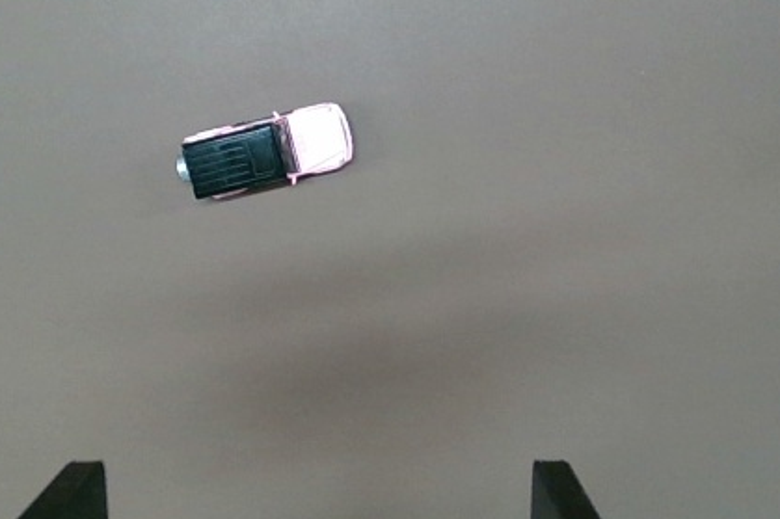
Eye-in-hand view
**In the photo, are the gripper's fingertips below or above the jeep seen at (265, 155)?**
below

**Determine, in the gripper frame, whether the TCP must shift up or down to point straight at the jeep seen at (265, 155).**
up

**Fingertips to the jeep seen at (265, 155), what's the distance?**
approximately 39.3 cm

